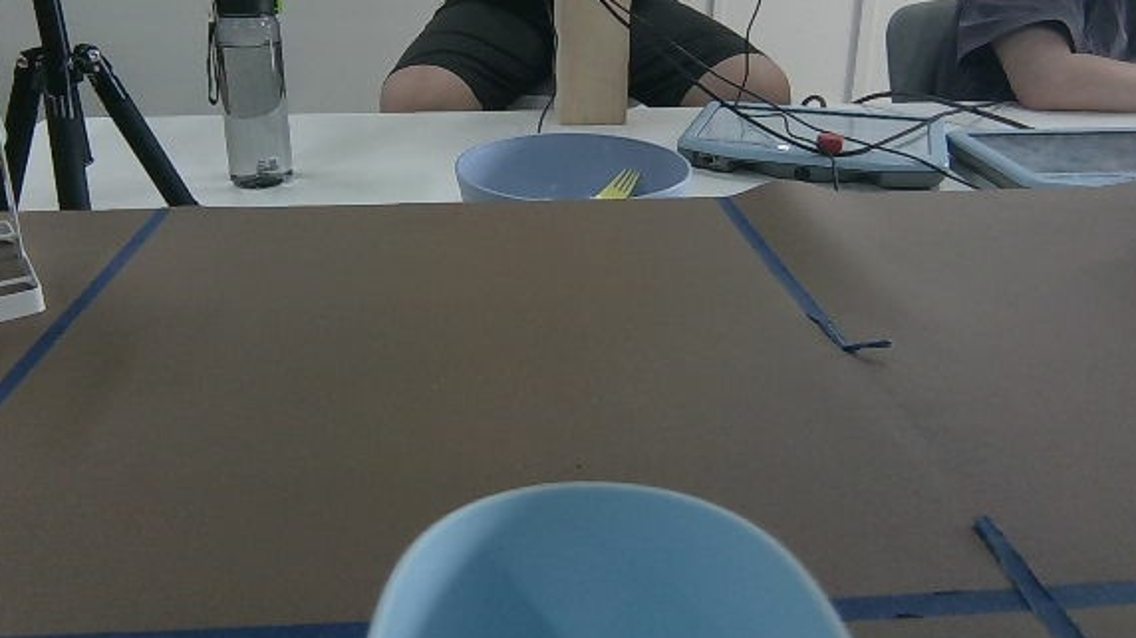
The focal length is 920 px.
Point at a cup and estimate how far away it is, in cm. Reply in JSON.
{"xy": [604, 591], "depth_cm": 19.6}
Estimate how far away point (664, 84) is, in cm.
149.8
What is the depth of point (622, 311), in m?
0.503
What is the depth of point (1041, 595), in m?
0.306
